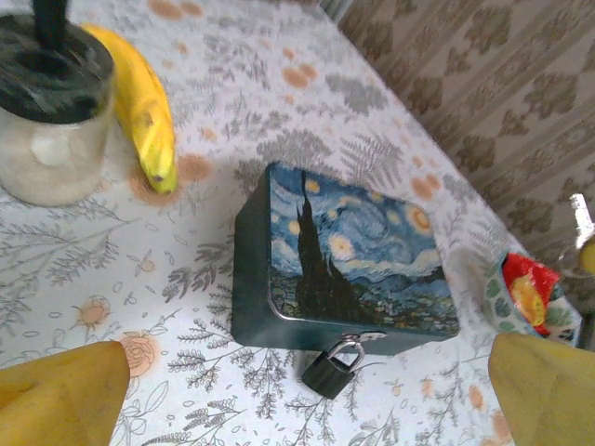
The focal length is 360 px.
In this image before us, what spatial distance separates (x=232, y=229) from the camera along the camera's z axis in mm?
327

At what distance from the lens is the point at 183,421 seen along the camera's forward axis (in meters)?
0.232

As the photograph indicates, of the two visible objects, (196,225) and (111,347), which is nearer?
(111,347)

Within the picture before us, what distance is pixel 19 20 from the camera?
190 mm

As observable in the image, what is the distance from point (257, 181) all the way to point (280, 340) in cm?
16.9

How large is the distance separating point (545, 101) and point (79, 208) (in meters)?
0.629

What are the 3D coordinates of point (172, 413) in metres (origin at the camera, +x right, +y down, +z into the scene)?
(-0.082, 0.122, 0.231)

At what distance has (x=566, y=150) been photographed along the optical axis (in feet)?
1.795

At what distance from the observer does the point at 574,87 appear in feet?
1.697

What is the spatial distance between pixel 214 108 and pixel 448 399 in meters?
0.383

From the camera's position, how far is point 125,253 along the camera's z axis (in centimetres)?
26.9

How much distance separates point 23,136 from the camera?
0.204 m

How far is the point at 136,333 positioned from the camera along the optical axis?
0.245 metres

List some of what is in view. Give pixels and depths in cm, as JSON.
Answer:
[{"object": "padlock", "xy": [330, 372], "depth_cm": 27.2}]

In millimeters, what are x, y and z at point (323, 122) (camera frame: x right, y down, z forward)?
(30, -136, 486)

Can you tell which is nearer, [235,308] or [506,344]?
[506,344]

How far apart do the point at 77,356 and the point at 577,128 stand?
666 millimetres

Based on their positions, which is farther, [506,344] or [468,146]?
[468,146]
